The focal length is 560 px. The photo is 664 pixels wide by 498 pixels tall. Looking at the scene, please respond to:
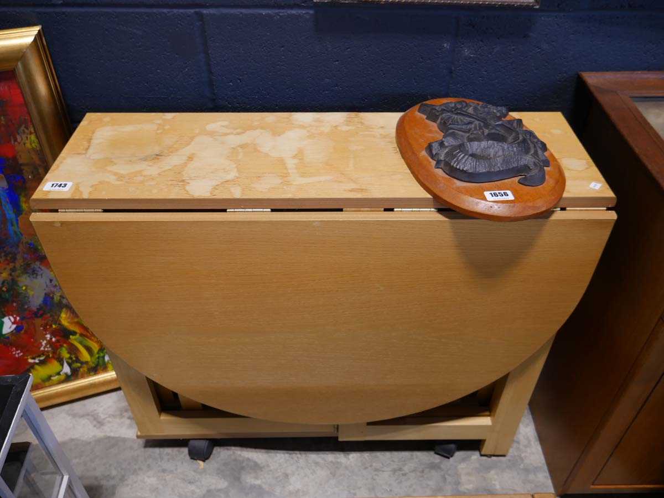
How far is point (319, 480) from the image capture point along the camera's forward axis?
1481mm

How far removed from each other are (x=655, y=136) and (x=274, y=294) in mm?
797

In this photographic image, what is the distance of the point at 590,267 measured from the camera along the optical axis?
105cm

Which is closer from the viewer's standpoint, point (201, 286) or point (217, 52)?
point (201, 286)

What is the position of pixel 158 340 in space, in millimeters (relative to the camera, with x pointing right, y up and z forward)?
(-350, -185, 1135)

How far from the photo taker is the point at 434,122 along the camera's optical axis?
43.5 inches

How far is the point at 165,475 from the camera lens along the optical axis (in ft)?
4.89

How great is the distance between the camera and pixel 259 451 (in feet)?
5.05

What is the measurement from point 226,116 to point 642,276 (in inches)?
35.3

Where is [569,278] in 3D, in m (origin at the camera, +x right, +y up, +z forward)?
(0.45, -0.05, 1.06)

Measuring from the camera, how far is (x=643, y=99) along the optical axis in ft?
3.97

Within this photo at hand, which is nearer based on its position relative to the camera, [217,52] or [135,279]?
[135,279]

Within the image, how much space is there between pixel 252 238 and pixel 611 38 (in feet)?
2.99

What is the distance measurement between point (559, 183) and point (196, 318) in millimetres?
714

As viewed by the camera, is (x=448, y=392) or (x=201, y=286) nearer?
(x=201, y=286)

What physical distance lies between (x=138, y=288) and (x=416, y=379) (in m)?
0.61

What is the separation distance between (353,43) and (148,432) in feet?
3.54

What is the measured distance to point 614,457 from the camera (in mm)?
1273

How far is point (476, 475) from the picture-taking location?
149 centimetres

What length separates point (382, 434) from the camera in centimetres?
143

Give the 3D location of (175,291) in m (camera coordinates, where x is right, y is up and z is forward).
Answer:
(-0.29, -0.08, 1.06)
